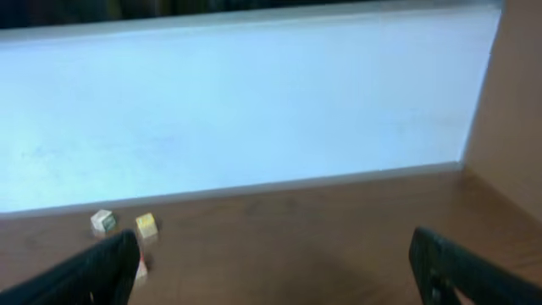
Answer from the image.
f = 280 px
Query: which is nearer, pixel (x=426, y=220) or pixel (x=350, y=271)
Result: pixel (x=350, y=271)
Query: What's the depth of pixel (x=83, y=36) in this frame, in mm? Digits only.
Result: 489
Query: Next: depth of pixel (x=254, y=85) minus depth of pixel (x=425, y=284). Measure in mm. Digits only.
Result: 471
